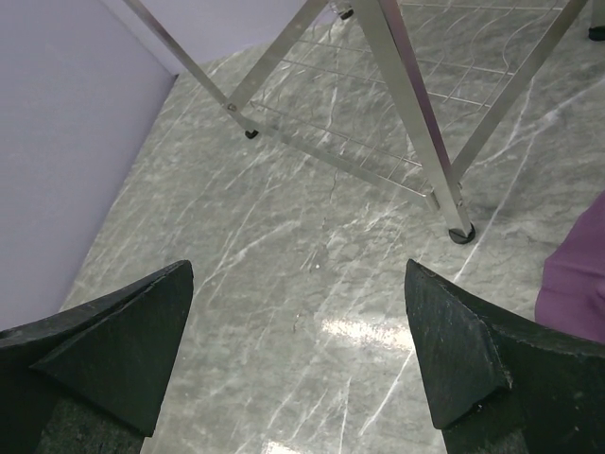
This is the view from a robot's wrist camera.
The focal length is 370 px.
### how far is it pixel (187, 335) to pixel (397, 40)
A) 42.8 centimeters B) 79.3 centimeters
A) 42.8 centimeters

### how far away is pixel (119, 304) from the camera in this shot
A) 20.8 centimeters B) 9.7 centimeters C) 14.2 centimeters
B) 9.7 centimeters

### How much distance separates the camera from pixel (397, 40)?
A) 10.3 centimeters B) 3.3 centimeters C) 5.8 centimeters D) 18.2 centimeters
D) 18.2 centimeters

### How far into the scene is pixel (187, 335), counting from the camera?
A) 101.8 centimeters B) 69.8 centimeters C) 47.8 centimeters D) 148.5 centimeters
C) 47.8 centimeters

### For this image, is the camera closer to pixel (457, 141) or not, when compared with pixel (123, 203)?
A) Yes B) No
A) Yes

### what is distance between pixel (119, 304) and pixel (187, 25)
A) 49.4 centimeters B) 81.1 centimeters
B) 81.1 centimeters

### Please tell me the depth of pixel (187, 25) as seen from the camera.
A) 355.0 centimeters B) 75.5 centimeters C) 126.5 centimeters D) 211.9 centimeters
B) 75.5 centimeters

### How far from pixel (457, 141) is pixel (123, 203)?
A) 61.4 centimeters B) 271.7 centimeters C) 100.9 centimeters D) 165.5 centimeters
A) 61.4 centimeters

